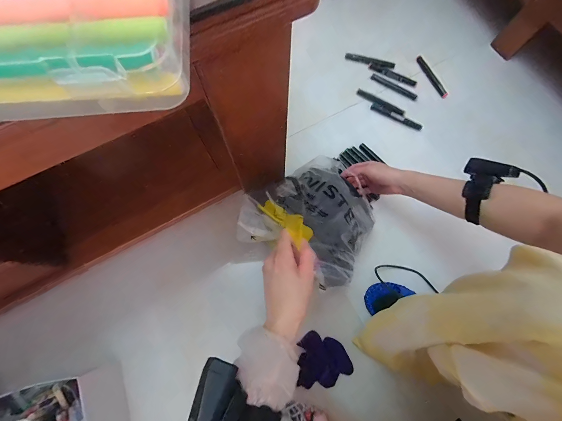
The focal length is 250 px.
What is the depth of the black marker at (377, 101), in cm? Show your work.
Edge pixels: (357, 90), (404, 114)
Real size parallel to the image plane ≈ 15.5 cm
Apparent size = sqrt((404 - 357)^2 + (114 - 90)^2) = 53 px
Depth = focal length * real size / apparent size = 250 * 15.5 / 53 = 73.1 cm
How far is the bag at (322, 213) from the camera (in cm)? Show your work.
Edge pixels: (245, 195), (355, 259)
Real size parallel to the image plane ≈ 23.9 cm
Apparent size = sqrt((355 - 245)^2 + (259 - 195)^2) = 127 px
Depth = focal length * real size / apparent size = 250 * 23.9 / 127 = 47.0 cm
